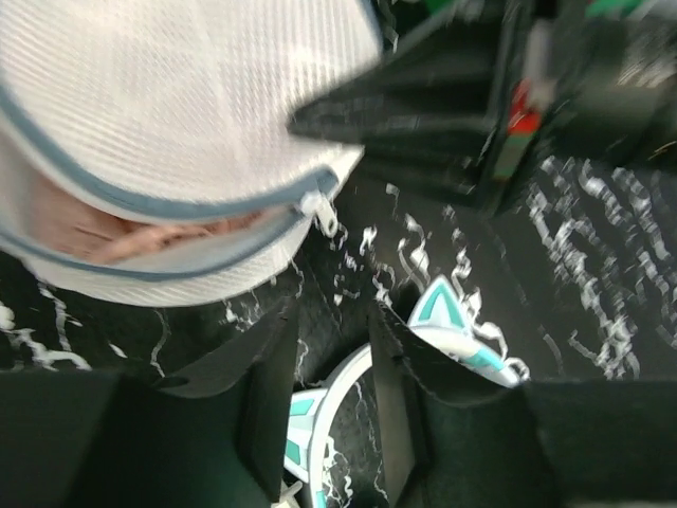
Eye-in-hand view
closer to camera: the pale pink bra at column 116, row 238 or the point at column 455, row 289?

The pale pink bra at column 116, row 238

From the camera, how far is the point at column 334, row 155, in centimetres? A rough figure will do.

17cm

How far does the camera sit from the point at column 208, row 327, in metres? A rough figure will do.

0.26m

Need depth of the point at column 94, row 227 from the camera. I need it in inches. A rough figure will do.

6in

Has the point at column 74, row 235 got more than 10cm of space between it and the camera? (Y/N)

Y

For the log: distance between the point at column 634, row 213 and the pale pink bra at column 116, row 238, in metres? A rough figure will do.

0.51m

